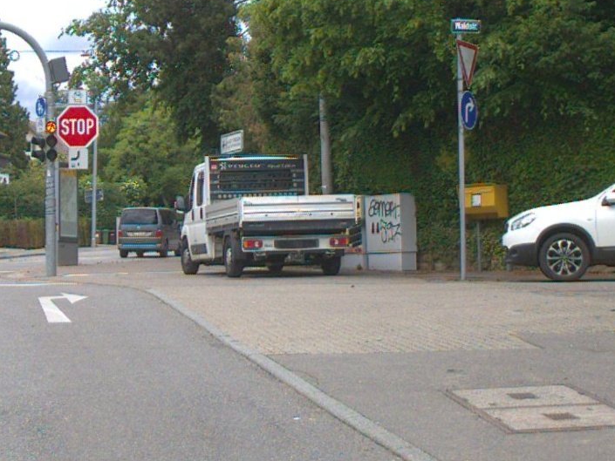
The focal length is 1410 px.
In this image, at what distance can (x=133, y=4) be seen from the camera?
4176 centimetres

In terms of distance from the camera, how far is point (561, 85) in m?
23.9

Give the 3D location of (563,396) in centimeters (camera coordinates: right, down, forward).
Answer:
(168, 103, 959)

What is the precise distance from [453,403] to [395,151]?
60.1 feet

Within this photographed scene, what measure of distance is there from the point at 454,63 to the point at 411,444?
58.9 ft

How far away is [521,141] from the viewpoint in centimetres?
2543

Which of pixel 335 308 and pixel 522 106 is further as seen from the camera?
pixel 522 106

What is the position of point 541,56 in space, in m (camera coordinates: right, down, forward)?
(3.78, -2.72, 23.38)

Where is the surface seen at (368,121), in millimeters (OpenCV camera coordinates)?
(1141, -1946, 26623)

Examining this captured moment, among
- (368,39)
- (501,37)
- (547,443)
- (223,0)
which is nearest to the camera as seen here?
(547,443)

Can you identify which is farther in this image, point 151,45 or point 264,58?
point 151,45

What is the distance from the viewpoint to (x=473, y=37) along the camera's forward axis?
24.3 meters

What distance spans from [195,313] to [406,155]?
12612 mm

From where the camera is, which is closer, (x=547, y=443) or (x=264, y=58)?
(x=547, y=443)

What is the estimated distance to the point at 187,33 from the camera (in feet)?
129

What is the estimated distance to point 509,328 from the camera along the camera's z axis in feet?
44.8

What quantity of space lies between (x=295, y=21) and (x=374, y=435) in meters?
18.1

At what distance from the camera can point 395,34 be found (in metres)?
24.5

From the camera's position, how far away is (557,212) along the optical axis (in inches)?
821

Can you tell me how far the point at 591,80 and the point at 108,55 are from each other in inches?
807

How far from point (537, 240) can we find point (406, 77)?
5889mm

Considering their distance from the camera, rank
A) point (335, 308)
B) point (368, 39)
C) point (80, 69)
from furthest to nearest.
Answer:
point (80, 69)
point (368, 39)
point (335, 308)

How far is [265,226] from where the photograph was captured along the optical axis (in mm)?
24343
